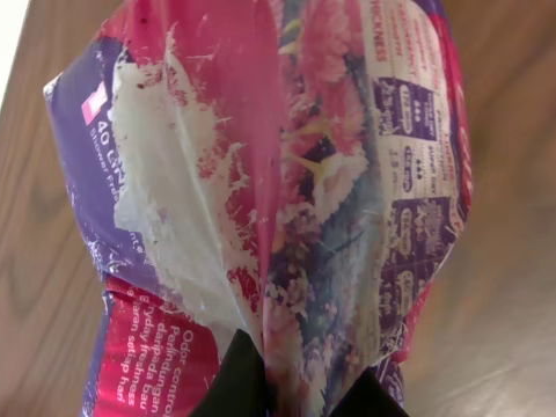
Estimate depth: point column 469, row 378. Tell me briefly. I'd estimate 16.5cm.
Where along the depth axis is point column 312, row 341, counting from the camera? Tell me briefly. It's roughly 6.7cm from the lens.
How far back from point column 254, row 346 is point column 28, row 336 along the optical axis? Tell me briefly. 24.1cm behind.
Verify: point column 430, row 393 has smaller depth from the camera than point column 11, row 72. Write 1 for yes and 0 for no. 1
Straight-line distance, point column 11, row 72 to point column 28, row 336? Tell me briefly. About 21.4cm.
